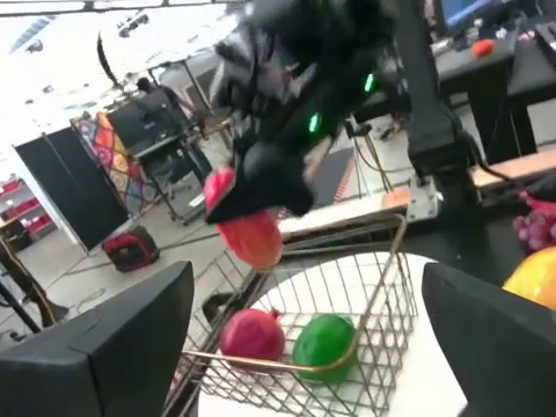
Query: Work out how far left or right the red pomegranate located at (253, 336) is from the claw.
(A) left: 0.04 m
(B) right: 0.04 m
Result: A
Query: how far do the fingers have to go forward to get to the red pomegranate located at (253, 336)
(A) 0.27 m
(B) 0.47 m
Result: A
Query: In this wrist-cam shot, should you move up or down to point straight at the red pomegranate located at (253, 336)?
(A) up
(B) down
Result: B
